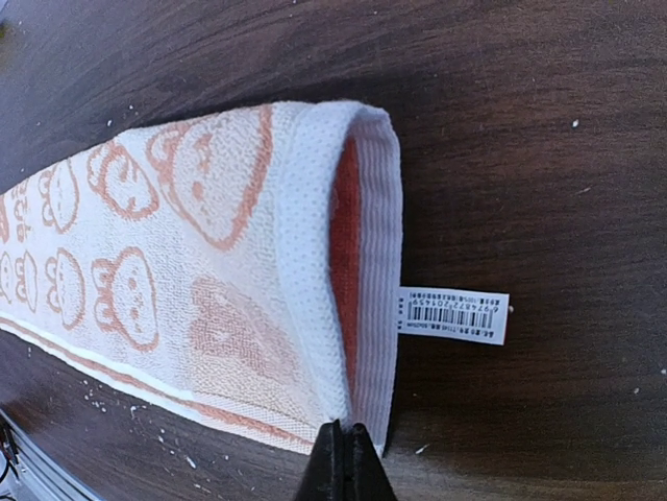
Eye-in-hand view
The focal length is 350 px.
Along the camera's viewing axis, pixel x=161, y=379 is 14.1cm out.
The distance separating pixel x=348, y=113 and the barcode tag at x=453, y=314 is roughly 6.6cm.
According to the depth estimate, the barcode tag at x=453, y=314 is 10.3cm from the camera.
